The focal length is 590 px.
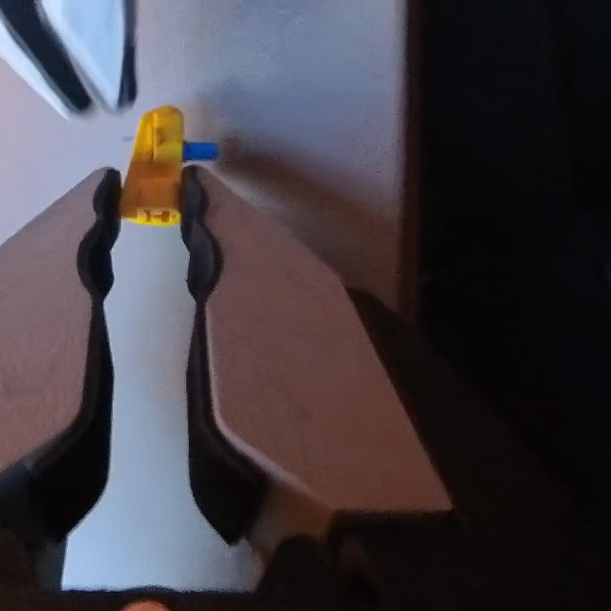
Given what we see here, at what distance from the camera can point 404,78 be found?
0.14 metres

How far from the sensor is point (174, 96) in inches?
6.28

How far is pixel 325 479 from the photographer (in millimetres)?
72

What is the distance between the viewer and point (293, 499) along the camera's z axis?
7.0cm

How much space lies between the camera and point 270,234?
10.9 cm

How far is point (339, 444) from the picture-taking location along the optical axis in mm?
77

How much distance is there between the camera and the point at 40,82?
0.387 feet
